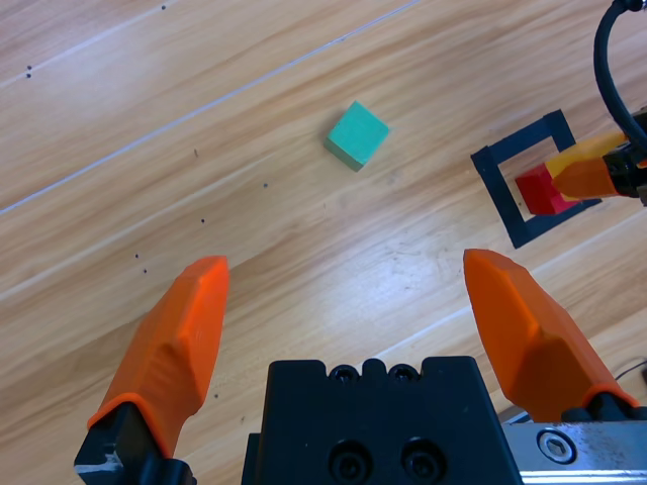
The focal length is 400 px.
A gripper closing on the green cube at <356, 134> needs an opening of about 0.04 meters.
